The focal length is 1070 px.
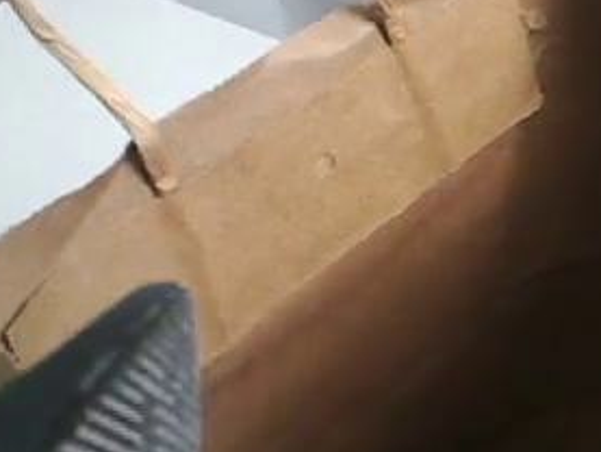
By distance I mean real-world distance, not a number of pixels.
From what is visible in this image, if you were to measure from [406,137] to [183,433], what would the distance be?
16.3 cm

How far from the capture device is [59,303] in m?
0.223

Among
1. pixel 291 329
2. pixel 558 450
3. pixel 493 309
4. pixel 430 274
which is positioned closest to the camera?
pixel 291 329

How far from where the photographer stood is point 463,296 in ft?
1.053

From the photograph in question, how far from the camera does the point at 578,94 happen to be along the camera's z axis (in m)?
0.294

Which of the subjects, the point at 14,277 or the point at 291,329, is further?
the point at 291,329

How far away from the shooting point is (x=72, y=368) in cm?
9.8

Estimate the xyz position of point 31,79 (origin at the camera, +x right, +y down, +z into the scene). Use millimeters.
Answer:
(-168, -93, 692)

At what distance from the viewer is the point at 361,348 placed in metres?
0.301

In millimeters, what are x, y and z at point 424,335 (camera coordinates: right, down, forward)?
(37, 32, 319)

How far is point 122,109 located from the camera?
220 mm

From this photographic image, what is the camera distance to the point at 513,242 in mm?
319

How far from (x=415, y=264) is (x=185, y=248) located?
0.259 feet

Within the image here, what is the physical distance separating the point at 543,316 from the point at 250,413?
0.114m

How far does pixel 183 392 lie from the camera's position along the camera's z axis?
11.7 centimetres

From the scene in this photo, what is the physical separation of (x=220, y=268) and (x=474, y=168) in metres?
0.082

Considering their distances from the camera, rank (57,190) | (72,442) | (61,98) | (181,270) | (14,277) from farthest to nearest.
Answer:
(61,98)
(57,190)
(181,270)
(14,277)
(72,442)

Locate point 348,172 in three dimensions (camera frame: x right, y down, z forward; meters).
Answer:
(0.012, -0.013, 0.263)

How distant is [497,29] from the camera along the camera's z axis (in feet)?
0.898

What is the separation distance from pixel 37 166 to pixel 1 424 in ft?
1.822

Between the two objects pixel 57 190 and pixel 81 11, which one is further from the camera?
pixel 81 11

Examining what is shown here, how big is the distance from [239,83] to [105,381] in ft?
0.489

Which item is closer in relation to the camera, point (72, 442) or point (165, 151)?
point (72, 442)
